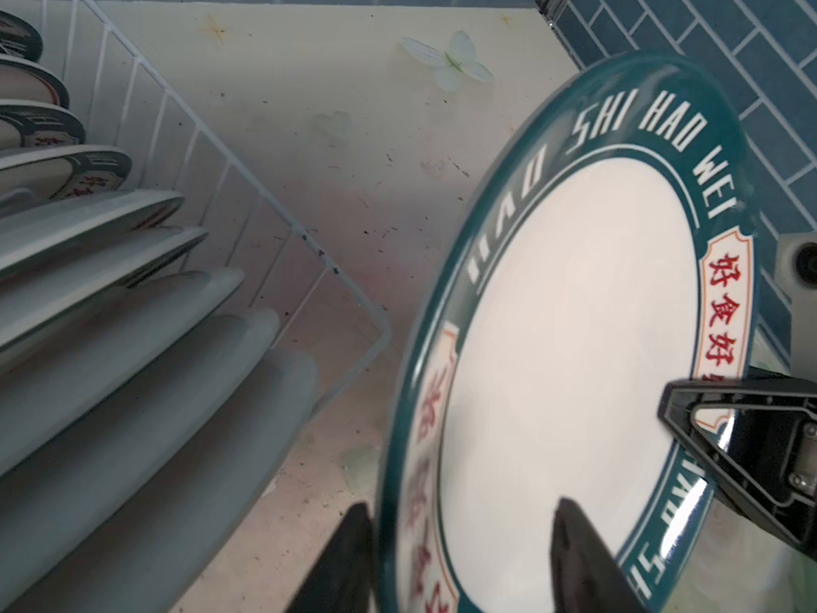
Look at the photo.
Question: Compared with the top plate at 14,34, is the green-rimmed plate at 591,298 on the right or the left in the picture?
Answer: right

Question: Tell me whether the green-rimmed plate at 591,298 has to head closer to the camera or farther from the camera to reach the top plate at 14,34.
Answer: farther

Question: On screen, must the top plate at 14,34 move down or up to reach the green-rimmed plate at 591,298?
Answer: down

